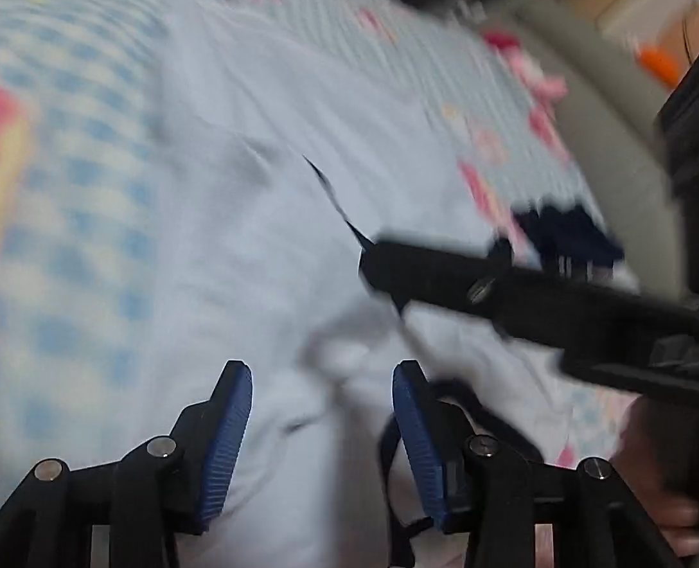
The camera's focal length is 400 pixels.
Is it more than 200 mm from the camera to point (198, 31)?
Yep.
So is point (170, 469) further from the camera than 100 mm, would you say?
Nope.
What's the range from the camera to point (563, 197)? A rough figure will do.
703 mm.
